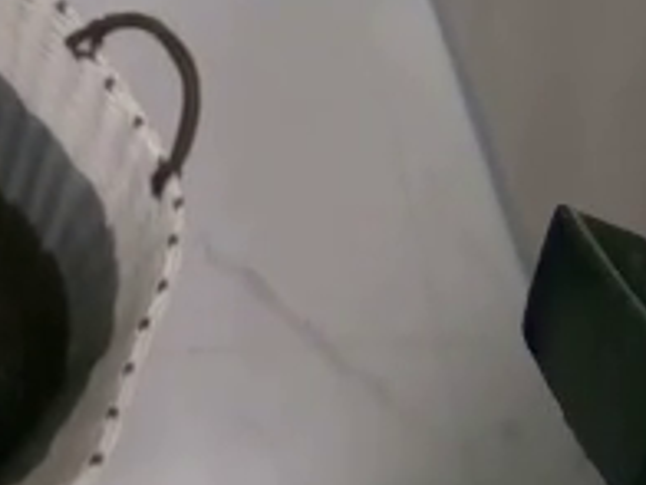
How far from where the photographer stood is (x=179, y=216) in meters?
0.778

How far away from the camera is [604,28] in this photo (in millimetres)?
1391

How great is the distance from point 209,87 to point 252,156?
0.111 metres

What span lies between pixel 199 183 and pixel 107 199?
1.443 ft

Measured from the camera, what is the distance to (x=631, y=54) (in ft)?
4.474

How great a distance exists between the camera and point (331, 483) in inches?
49.70

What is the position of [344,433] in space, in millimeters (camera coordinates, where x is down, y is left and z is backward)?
(226, -19, -1294)

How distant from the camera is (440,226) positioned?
1477 mm

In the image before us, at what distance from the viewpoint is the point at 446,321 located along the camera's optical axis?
1.416 meters

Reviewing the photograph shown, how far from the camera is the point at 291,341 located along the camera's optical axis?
1311 mm

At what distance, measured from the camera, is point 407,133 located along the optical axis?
1.524 metres

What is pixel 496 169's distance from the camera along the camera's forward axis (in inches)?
60.72

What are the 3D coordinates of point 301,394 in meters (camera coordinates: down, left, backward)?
(0.180, 0.031, -1.289)

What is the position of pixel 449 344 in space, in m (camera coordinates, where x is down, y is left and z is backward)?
(0.129, -0.148, -1.404)
